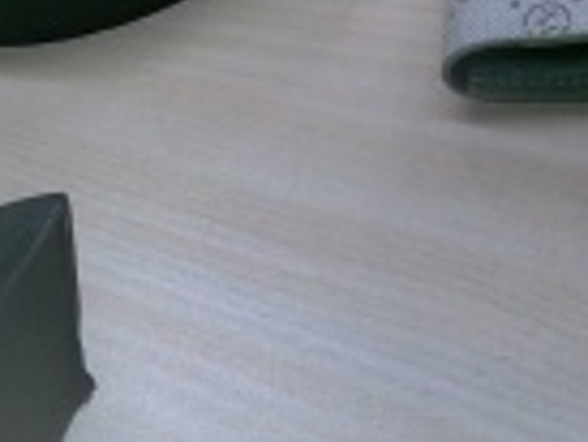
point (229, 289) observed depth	17.5 centimeters
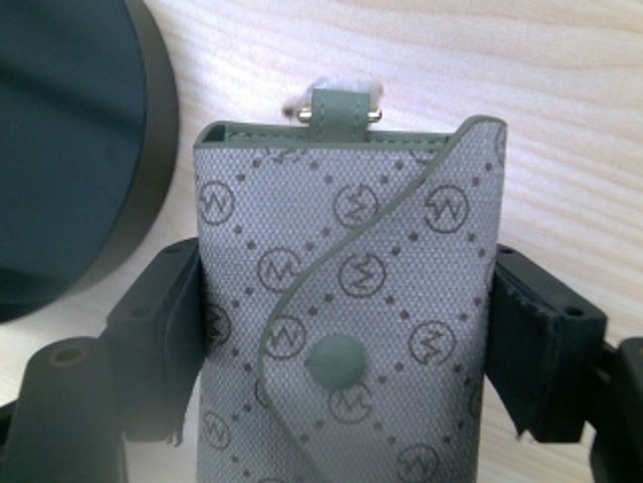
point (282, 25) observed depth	15.6 centimeters
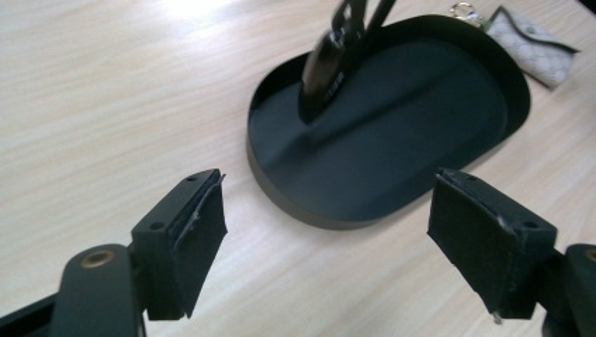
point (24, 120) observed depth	22.5 centimeters
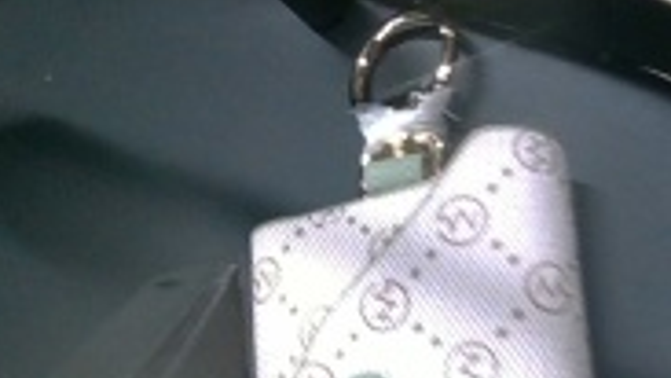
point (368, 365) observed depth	12.7 centimeters
